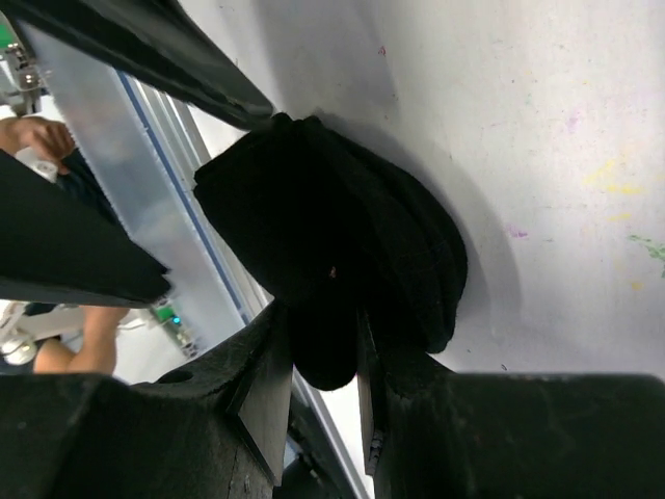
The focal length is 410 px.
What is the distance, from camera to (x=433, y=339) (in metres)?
0.113

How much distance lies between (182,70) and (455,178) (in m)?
0.070

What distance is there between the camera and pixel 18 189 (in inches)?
4.10

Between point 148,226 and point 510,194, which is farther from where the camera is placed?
point 148,226

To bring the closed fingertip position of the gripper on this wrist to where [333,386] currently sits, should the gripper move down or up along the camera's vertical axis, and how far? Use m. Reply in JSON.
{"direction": "down", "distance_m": 0.027}

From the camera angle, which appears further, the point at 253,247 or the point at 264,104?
the point at 253,247

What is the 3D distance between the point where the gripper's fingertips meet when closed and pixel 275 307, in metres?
0.029

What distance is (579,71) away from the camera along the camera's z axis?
7.4cm

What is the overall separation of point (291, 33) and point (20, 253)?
9.8 cm

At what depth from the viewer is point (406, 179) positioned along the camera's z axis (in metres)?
0.116

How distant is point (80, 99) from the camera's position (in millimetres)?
446

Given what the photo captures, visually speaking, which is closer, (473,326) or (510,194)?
(510,194)

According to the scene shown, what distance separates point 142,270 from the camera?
10.9cm

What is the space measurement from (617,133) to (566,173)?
13mm

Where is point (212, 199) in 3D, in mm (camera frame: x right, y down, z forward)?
(-39, -15, 124)

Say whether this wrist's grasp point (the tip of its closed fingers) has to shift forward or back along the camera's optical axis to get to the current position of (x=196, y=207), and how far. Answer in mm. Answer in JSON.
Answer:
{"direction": "forward", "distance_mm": 158}

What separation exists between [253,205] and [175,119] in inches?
6.22

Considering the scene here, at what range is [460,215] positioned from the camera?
0.370ft

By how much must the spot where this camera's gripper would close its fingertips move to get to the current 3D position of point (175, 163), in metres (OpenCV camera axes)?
(-0.112, -0.078, 0.138)

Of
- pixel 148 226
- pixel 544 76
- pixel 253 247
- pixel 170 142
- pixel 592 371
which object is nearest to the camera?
pixel 544 76

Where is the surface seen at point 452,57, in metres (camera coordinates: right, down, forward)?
(0.025, -0.043, 0.091)

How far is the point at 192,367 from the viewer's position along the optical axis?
0.265 ft

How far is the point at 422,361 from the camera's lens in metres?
0.084

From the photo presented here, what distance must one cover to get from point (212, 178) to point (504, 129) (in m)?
0.083

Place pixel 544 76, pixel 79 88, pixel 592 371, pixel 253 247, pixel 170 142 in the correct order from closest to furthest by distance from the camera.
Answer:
pixel 544 76 < pixel 592 371 < pixel 253 247 < pixel 170 142 < pixel 79 88

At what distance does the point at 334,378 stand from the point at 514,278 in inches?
2.51

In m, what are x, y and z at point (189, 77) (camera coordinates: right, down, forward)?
(-0.027, -0.030, 0.072)
